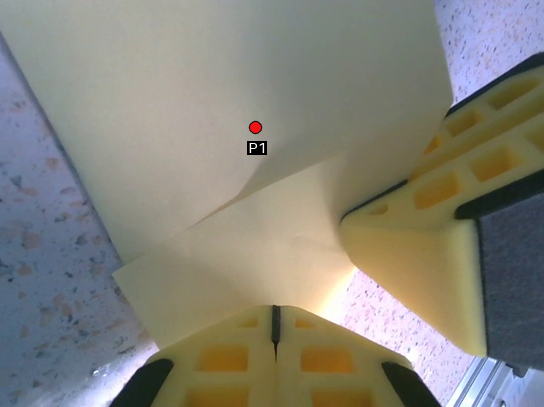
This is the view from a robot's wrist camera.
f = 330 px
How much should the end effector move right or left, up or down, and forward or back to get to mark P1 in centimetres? Left: 0.7 cm; up: 4.9 cm; forward: 2.9 cm
